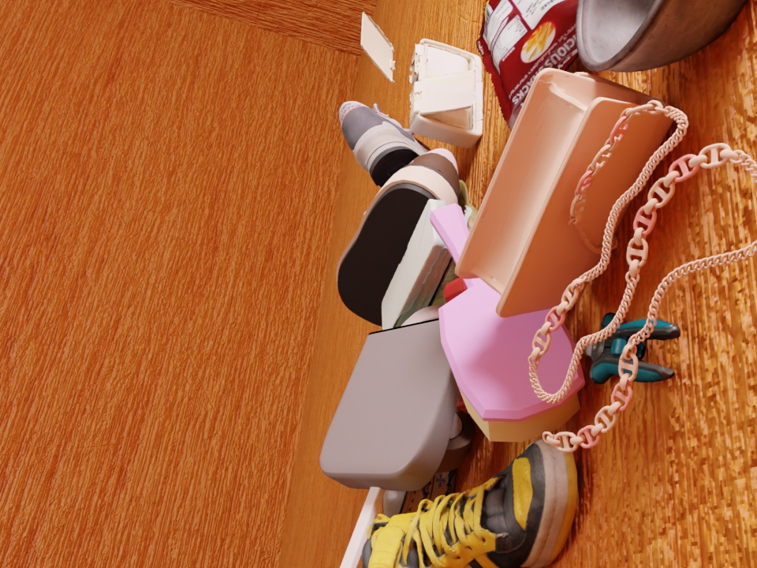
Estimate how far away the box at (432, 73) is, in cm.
93.4
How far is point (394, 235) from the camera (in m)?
0.861
